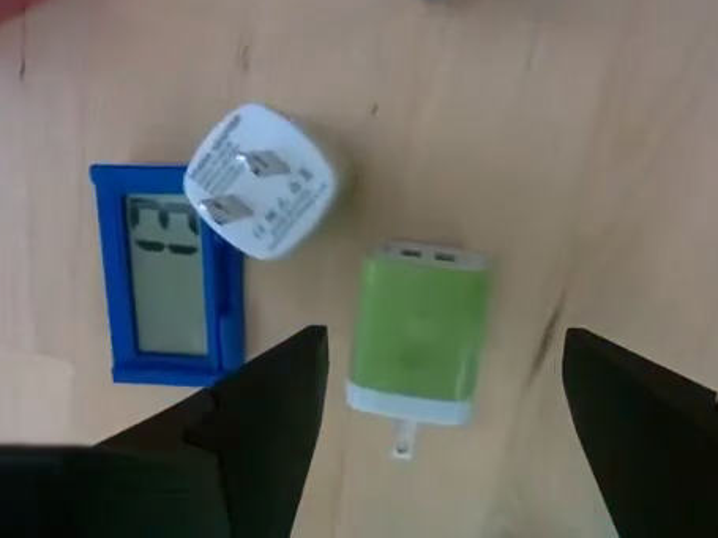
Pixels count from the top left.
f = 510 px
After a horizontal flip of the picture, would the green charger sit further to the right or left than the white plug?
left
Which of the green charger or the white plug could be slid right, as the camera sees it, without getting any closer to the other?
the green charger
